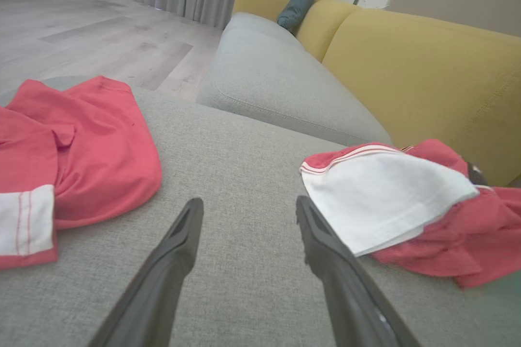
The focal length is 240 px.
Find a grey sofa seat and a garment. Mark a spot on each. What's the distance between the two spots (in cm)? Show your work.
Grey sofa seat: at (268, 83), depth ≈ 61.4 cm
Garment: at (382, 192), depth ≈ 21.7 cm
Gap in the image plane ≈ 27.8 cm
Depth gap = 61.4 - 21.7 = 39.7 cm
Total distance = sqrt(gap in the image plane^2 + depth gap^2) = sqrt(27.8^2 + 39.7^2) = 48.5 cm
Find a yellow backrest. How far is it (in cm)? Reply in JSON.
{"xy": [453, 82], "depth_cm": 58.0}
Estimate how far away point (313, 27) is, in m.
1.712
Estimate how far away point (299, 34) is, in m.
2.012
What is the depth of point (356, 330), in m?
0.057
